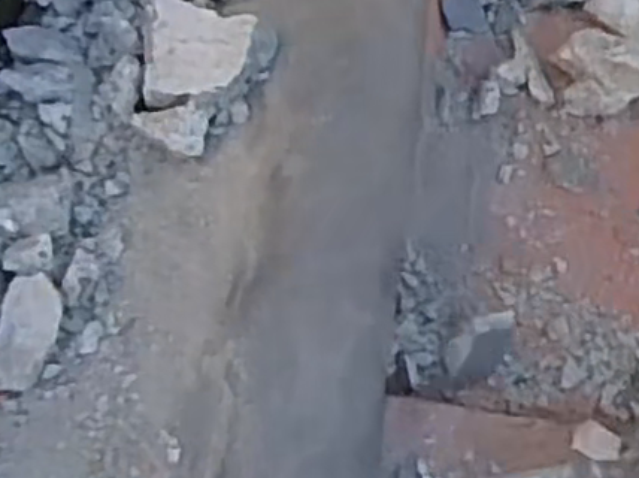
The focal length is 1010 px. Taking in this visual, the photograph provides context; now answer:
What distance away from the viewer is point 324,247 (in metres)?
0.368

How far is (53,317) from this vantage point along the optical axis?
352 millimetres

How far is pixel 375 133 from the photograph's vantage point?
1.309 feet

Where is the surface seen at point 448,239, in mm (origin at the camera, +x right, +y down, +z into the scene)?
(54, 0, 427)

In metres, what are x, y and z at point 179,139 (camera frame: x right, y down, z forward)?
(-0.054, -0.039, 0.392)

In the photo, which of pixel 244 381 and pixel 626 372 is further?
pixel 626 372

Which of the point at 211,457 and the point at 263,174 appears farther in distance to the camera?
the point at 263,174

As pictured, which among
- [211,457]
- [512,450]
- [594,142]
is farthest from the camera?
[594,142]

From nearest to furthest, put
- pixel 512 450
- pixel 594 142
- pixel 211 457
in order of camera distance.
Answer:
pixel 211 457, pixel 512 450, pixel 594 142

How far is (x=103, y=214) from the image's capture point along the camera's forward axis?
39.1cm

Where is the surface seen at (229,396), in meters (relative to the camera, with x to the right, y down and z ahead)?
(-0.030, 0.052, 0.337)

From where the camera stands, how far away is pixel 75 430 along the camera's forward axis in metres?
0.345

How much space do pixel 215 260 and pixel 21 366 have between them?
7.7cm

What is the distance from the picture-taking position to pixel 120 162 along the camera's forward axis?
404 mm

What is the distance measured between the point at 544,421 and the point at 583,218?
0.100 m

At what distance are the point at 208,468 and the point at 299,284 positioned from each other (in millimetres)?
70

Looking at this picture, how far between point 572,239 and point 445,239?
0.178ft

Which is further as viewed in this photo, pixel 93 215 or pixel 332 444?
pixel 93 215

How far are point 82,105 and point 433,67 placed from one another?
15.6 cm

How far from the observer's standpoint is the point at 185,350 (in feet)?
1.158

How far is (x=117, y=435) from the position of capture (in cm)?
34.2

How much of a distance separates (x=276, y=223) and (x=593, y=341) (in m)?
0.140

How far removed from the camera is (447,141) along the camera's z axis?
1.472 ft
